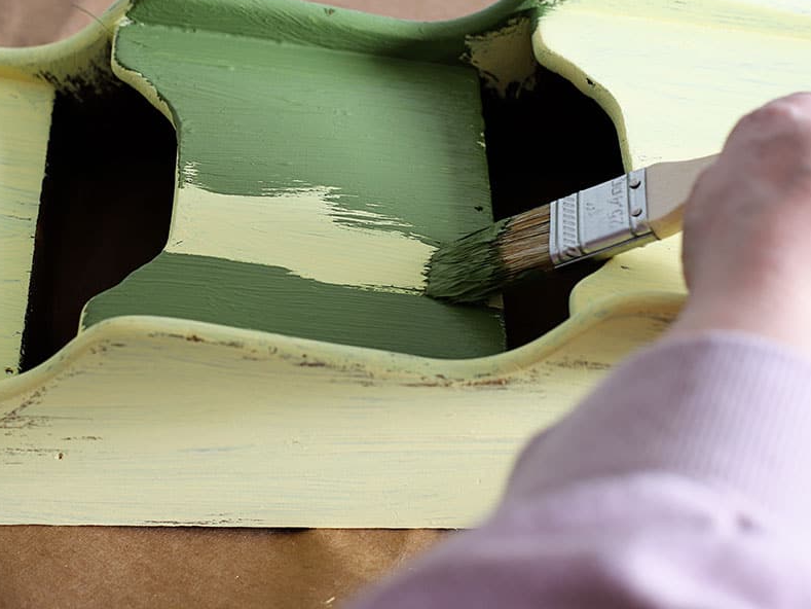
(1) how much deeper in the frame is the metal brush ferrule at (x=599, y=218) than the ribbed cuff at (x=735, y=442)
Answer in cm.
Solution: 19.9 centimeters
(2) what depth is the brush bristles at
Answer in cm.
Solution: 64.7 centimeters
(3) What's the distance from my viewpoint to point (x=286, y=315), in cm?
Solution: 64.6 centimeters
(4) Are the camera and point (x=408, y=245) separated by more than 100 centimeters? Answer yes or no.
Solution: no
